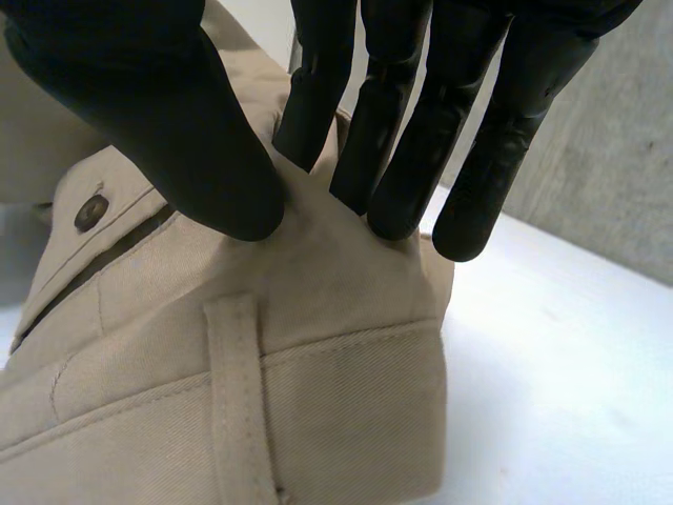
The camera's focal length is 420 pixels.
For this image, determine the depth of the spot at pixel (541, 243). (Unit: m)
Roughly 0.544 metres
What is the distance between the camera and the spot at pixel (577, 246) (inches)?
Roughly 22.1 inches
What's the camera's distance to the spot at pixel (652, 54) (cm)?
Roughly 48.7 centimetres
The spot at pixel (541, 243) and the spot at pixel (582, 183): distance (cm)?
Roughly 11.0 centimetres
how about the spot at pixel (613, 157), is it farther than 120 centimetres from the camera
No
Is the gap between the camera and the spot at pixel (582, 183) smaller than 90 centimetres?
Yes
